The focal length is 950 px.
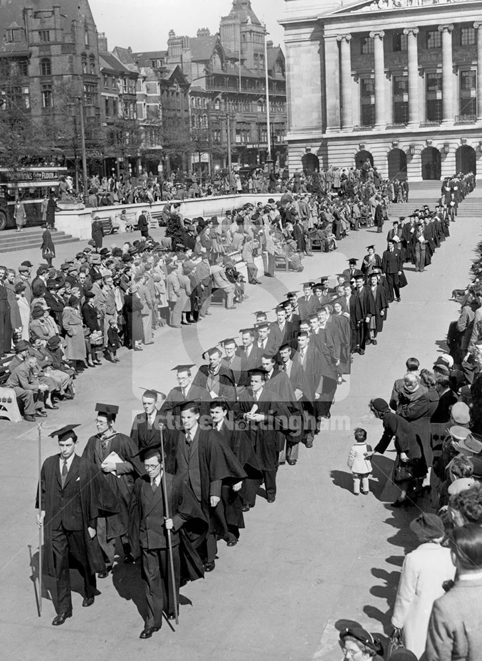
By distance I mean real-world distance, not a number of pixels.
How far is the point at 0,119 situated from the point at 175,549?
48.5m

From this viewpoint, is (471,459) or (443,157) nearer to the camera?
(471,459)

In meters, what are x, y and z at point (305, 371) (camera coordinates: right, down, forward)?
(0.86, 0.55, 12.62)

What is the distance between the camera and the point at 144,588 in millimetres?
8125

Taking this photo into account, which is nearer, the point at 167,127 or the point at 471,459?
the point at 471,459

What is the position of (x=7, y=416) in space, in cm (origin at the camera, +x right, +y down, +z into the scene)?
(-354, 130, 1441)

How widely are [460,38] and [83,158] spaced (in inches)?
1480

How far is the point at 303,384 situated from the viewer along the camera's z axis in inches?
485

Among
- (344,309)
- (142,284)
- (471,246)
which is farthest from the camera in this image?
(471,246)

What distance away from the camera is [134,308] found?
61.0 ft

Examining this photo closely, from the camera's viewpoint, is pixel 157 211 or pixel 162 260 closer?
pixel 162 260

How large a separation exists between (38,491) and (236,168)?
67.0 m

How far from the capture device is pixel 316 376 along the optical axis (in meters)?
13.0

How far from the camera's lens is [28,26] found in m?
73.2

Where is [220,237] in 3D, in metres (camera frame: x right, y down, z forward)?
(-0.58, -2.60, 26.58)

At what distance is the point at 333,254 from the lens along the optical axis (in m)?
30.8

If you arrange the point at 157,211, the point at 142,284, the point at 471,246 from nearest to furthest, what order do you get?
1. the point at 142,284
2. the point at 471,246
3. the point at 157,211

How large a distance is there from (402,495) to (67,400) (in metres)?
6.77

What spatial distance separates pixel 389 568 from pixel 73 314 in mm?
9177

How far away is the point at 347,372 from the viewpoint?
51.5 ft

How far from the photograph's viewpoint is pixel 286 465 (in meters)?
12.1

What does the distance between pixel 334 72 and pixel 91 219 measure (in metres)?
38.6

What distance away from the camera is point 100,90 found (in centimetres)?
7700
